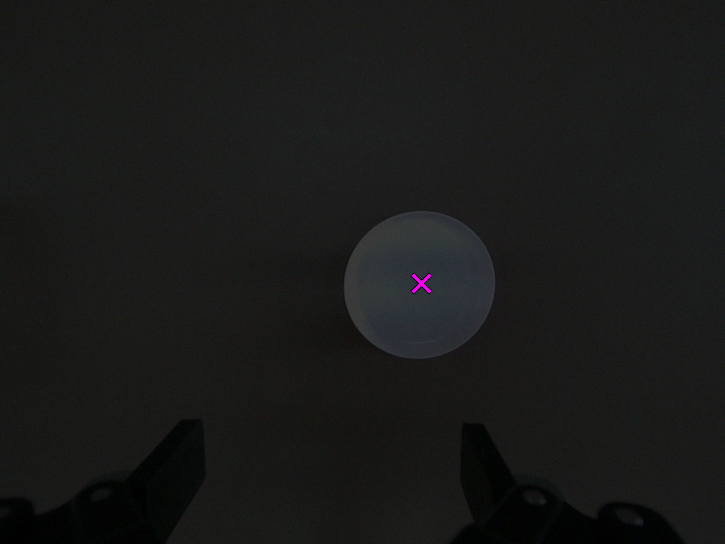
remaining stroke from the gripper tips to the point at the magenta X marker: 0.391 m
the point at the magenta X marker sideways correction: 0.084 m right
